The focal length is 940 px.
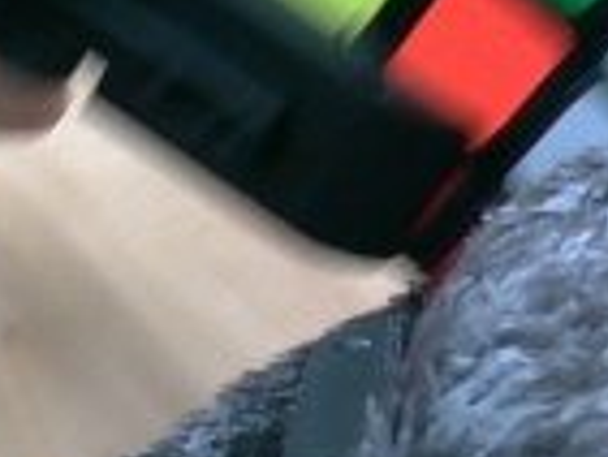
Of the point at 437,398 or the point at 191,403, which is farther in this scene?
the point at 191,403

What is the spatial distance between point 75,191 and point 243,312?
8.8 cm

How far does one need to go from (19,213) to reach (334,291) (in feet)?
0.355

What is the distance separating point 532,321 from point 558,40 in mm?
76

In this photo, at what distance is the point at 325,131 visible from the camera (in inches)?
4.86

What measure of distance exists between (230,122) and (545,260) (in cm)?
5.8

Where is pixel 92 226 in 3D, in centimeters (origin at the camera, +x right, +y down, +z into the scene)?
(-6.3, 0.0, 30.1)

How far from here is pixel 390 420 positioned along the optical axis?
7.6 centimetres

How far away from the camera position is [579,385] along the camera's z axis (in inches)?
2.77

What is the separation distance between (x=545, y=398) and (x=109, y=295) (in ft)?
0.701

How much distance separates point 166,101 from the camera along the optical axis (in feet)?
0.407

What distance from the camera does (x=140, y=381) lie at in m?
0.241

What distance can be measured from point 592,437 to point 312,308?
19.2 cm

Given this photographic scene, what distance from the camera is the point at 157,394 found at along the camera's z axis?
23.6 centimetres

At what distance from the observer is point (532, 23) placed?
138mm

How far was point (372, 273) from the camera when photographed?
27.3cm

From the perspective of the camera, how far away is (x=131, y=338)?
0.836ft

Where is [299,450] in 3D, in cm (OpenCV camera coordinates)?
(0.0, 1.8, 7.7)

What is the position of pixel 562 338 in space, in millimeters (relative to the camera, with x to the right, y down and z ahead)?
(20, 9, 72)
